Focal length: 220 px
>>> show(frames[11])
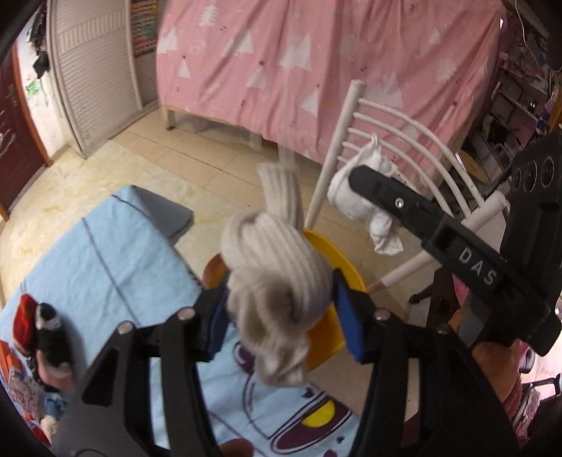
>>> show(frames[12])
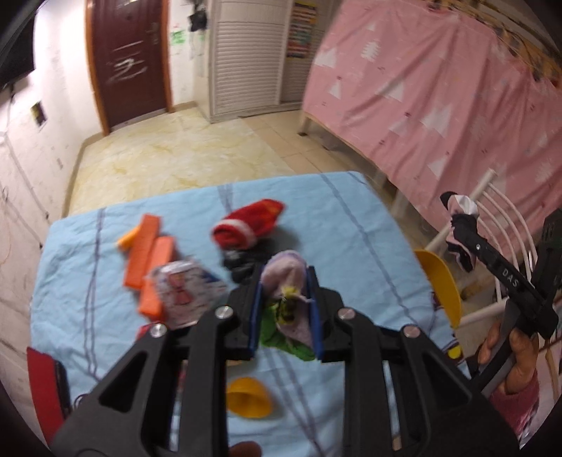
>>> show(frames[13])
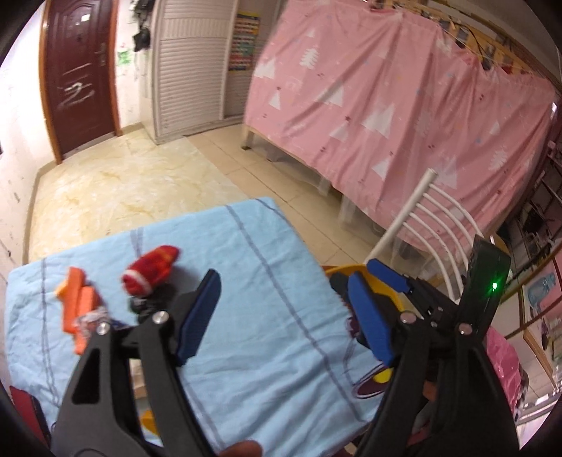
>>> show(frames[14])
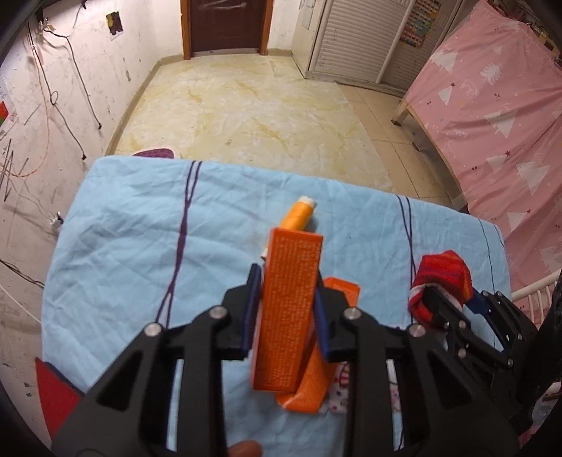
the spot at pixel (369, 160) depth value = 1.315 meters
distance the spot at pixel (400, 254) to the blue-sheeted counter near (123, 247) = 0.241 meters
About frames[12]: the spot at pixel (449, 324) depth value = 0.214 meters
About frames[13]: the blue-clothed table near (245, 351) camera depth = 0.214 meters
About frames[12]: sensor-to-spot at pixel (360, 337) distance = 0.061 meters
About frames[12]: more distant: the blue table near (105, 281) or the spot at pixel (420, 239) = the spot at pixel (420, 239)
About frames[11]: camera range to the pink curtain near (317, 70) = 0.893 meters
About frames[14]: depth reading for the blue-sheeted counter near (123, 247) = 0.140 meters
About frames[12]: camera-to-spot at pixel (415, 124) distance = 1.066 meters
